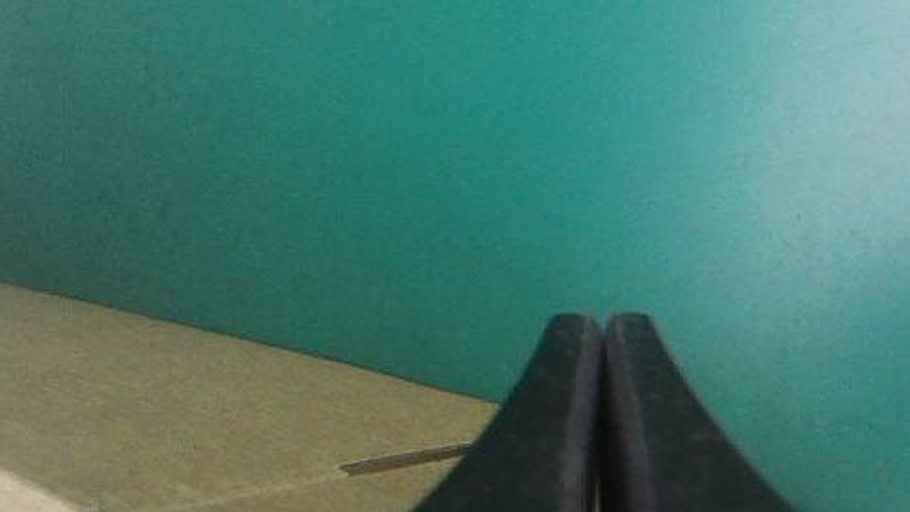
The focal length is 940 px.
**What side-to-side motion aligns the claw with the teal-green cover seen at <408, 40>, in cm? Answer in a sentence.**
The arm's lateral step to align the jaws with the teal-green cover seen at <408, 40> is 6.8 centimeters to the left.

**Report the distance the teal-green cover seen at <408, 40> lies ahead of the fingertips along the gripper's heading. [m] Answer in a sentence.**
To be level with the teal-green cover seen at <408, 40>, the gripper must still advance 0.228 meters.

